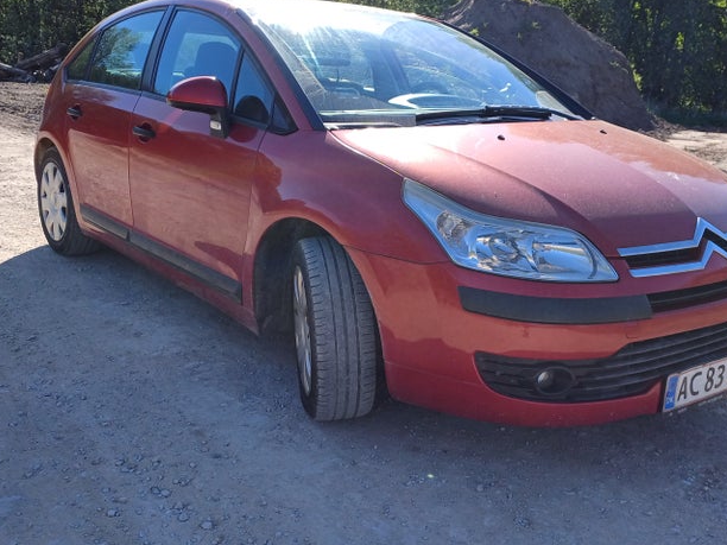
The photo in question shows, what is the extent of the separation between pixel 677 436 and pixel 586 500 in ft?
2.18

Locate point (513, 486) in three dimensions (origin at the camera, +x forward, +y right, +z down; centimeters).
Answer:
(301, 52, 75)

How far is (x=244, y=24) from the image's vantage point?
12.8 ft

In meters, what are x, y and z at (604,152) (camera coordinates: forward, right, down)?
(3.46, 0.97, -0.49)

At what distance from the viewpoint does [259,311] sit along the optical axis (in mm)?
3659

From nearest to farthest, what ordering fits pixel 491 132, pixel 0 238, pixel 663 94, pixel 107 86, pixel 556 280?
1. pixel 556 280
2. pixel 491 132
3. pixel 107 86
4. pixel 0 238
5. pixel 663 94

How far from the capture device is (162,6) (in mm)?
4652

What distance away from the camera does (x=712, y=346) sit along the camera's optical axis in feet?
9.95

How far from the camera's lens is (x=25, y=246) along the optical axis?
18.9ft

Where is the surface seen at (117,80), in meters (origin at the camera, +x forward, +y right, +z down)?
(4.81, -1.39, -1.09)

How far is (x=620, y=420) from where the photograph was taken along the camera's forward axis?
3.30 meters

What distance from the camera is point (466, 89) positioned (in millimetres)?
4039

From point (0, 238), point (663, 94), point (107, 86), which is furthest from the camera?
point (663, 94)

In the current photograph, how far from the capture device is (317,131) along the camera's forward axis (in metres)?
3.39

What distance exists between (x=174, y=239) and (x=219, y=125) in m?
0.71

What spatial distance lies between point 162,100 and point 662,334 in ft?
8.83

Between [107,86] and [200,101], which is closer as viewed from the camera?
[200,101]

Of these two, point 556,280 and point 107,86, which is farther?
point 107,86

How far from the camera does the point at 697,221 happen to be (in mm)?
3043

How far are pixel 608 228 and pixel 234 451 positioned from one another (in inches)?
61.8

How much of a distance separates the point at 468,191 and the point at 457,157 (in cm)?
26

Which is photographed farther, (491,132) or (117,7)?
(117,7)

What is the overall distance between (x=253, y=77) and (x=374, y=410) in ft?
5.05
